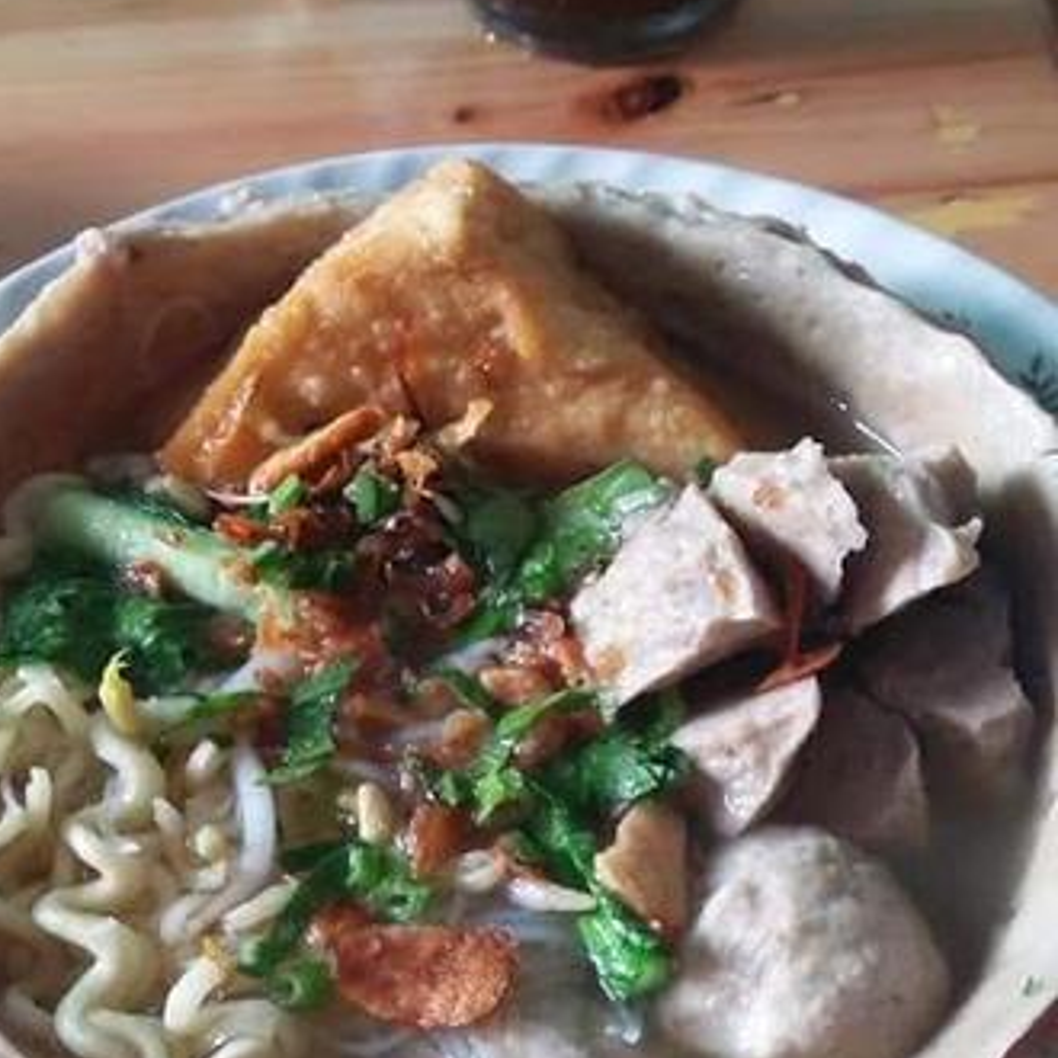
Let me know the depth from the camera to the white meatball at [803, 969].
Roughly 19.0 inches.
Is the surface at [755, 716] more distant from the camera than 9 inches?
Yes.
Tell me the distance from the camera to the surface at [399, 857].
Roughly 20.1 inches.
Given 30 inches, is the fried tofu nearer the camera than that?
Yes.
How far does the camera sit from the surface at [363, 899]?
Roughly 20.0 inches.
